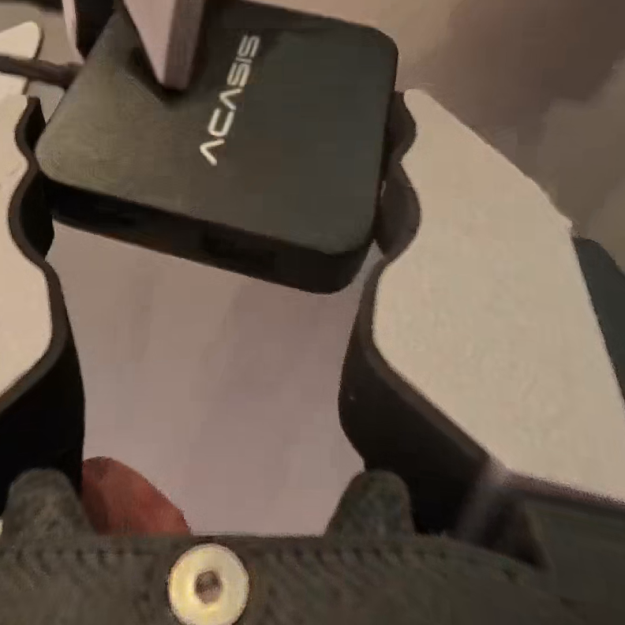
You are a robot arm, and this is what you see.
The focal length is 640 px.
Operator: I'm wondering how far the black HDMI switch seen at (x=276, y=127) is from the surface at (x=53, y=485). (in meters)
Robot: Roughly 0.073 meters.
Operator: What's the extra depth of the black HDMI switch seen at (x=276, y=127) beyond the surface at (x=53, y=485) in meters?
Robot: Roughly 0.050 meters.
Operator: What's nearer the camera in this picture, the surface at (x=24, y=436) or the surface at (x=533, y=109)?
Robot: The surface at (x=24, y=436) is nearer the lens.
Operator: Give the depth of the surface at (x=413, y=242) relative to the camera. (in meters)
Robot: Depth: 0.091 meters.
Operator: Do you think the surface at (x=47, y=608) or the surface at (x=336, y=296) is closer to the camera?
Robot: The surface at (x=47, y=608) is in front.
